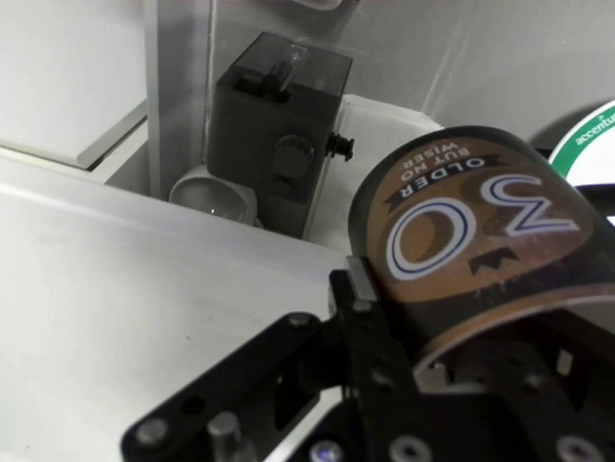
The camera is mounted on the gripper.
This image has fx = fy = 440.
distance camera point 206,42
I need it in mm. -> It's roughly 418 millimeters from the lens.
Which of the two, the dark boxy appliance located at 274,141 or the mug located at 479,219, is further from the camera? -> The dark boxy appliance is farther.
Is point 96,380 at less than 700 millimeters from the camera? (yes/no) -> Yes
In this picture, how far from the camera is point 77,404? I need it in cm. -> 51.3 centimeters, roughly.
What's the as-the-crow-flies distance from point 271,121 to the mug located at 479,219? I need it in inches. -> Best guess: 7.8 inches.
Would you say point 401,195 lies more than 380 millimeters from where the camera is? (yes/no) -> No
